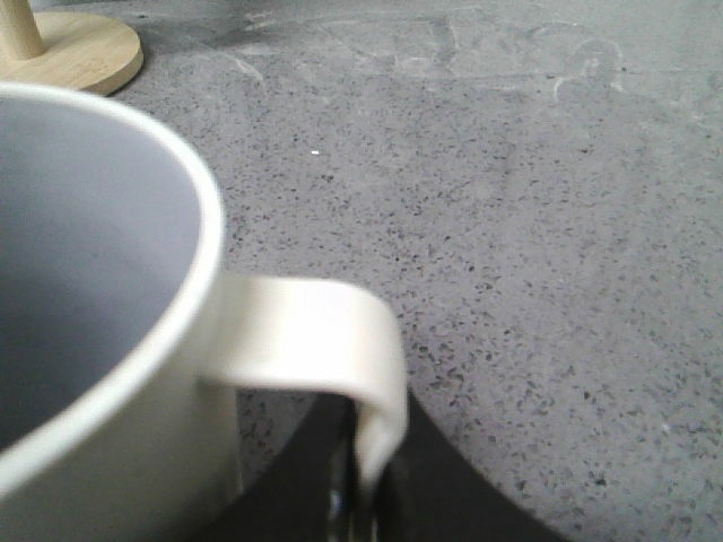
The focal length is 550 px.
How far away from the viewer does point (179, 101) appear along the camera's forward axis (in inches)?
12.06

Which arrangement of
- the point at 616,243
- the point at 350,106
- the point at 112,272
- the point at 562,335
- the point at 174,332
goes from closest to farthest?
the point at 174,332, the point at 112,272, the point at 562,335, the point at 616,243, the point at 350,106

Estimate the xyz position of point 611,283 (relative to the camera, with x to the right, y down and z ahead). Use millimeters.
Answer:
(91, 9, 200)

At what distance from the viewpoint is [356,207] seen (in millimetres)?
235

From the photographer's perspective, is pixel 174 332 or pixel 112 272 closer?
pixel 174 332

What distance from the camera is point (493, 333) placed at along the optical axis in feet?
0.602

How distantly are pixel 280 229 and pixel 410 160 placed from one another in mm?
76

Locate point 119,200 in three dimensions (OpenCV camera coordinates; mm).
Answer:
(-43, -10, 101)

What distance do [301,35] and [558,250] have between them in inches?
9.81

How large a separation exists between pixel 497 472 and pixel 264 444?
0.207 feet

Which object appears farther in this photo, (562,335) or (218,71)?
(218,71)

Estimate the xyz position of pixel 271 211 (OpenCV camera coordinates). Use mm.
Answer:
(-36, -19, 232)

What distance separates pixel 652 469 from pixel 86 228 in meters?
0.150

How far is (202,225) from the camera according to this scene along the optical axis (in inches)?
2.91

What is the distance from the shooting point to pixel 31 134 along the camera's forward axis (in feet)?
0.317

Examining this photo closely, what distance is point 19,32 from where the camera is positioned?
0.311 meters

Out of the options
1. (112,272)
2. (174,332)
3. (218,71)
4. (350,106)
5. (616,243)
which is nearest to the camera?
(174,332)

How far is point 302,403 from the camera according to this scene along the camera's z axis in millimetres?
163

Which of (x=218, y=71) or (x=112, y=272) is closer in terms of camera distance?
(x=112, y=272)

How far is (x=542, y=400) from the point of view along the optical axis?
16.4 centimetres

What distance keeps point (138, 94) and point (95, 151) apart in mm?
241

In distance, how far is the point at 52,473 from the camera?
5.3 cm

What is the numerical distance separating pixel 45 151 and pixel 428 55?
0.962ft
